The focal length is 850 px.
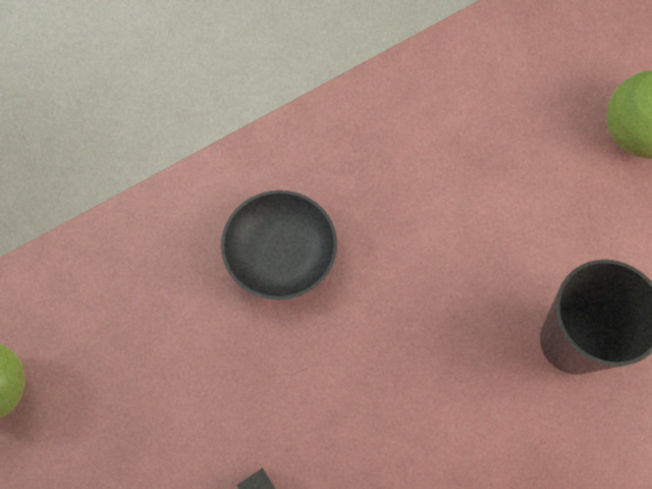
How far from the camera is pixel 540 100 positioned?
2.579ft

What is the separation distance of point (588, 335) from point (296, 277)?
24.9 cm

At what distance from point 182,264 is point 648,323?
1.245 feet

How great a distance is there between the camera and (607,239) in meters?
0.740

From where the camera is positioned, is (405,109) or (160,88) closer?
(405,109)

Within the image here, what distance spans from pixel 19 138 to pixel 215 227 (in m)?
0.942

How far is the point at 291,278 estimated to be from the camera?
720mm

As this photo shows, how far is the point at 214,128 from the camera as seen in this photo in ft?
5.093

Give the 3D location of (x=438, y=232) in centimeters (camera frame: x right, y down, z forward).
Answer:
(9.9, -1.0, 74.1)

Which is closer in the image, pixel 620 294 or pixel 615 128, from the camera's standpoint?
pixel 620 294

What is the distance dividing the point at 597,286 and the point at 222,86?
105.3 centimetres

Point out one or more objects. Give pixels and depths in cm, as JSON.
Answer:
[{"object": "bowl", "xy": [278, 245], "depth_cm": 73.1}, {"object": "cup", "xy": [599, 319], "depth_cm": 70.6}]

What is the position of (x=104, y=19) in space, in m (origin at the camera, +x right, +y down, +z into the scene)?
(-0.426, -0.432, 1.628)

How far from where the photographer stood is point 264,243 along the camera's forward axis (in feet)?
2.398

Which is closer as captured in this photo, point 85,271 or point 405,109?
point 85,271

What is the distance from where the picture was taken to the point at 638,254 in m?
0.736

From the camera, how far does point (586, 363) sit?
626 mm

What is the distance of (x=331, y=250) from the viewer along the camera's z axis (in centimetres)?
71.3
